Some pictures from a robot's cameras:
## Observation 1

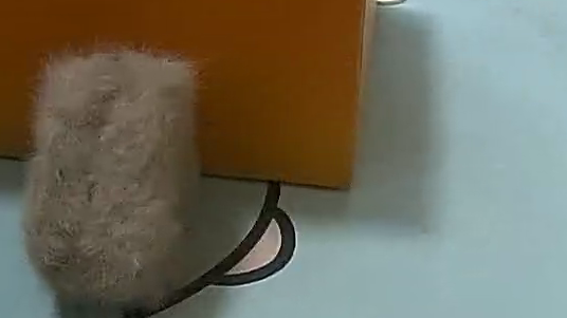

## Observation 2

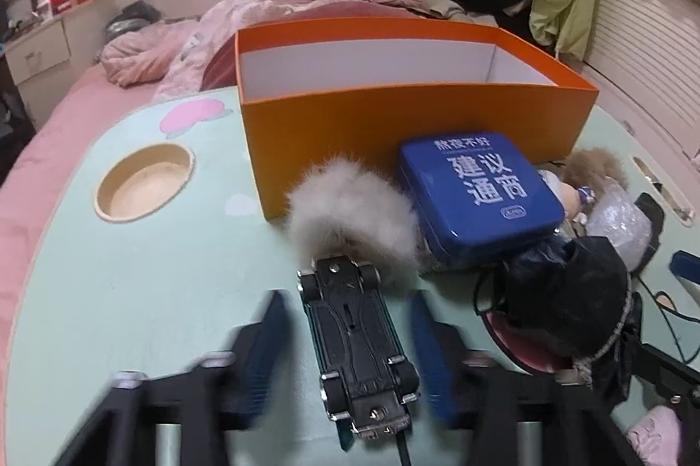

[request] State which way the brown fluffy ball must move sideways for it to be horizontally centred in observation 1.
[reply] Right
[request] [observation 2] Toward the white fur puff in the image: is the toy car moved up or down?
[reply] Up
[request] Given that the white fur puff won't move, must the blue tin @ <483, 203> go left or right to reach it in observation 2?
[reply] Left
